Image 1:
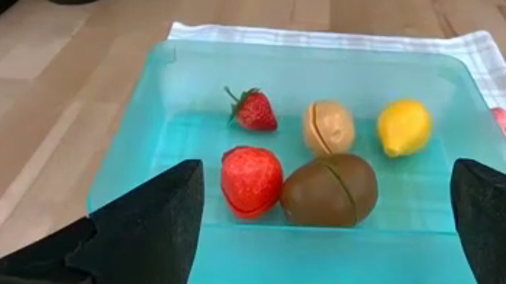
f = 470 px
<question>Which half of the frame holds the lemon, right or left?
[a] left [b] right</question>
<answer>[b]</answer>
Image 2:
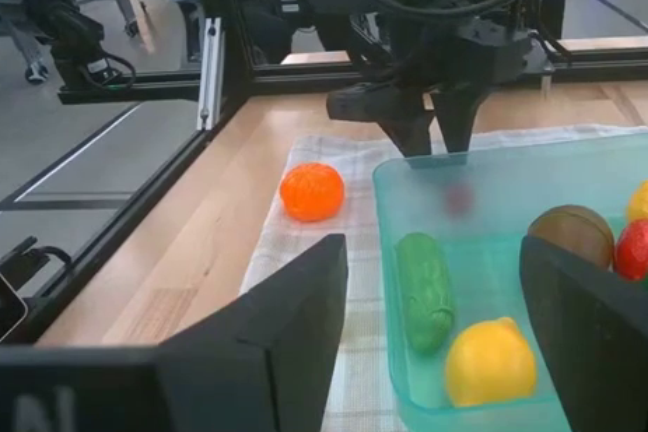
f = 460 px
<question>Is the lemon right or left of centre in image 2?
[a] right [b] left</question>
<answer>[a]</answer>
